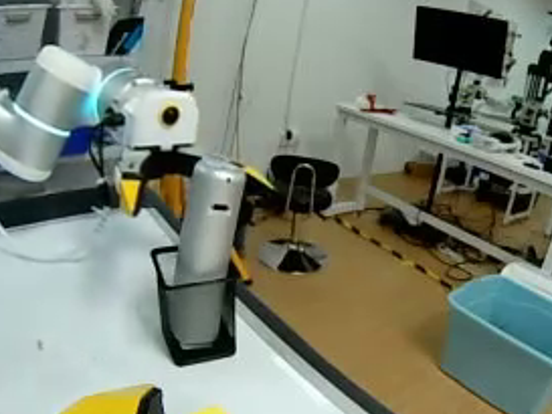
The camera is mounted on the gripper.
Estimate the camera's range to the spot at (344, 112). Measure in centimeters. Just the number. 248.7
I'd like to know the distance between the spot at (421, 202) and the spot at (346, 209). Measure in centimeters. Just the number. 68.1
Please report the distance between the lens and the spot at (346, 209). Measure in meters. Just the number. 2.970
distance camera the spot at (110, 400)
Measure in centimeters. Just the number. 8.7
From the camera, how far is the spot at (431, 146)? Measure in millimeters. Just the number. 1979
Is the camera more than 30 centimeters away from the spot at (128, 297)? Yes
